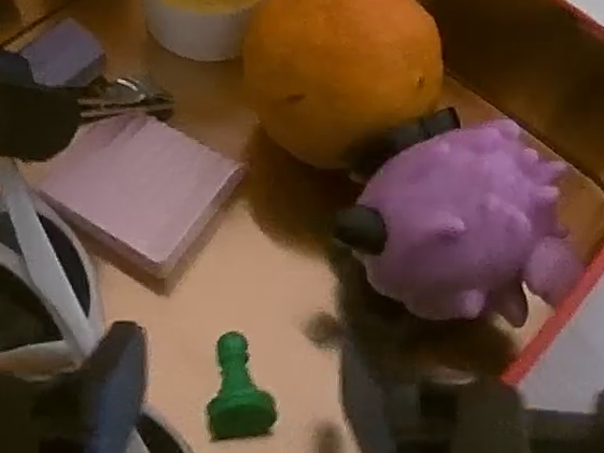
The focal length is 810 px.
(1) Estimate how far the green pawn near 241,410 lies from the purple spiky toy near 457,226 in the physical scene. Don't use digits.
Solution: sixty-five millimetres
(2) Would a 30 millimetres slot accommodate the purple spiky toy widthwise? Return a boolean.
Solution: false
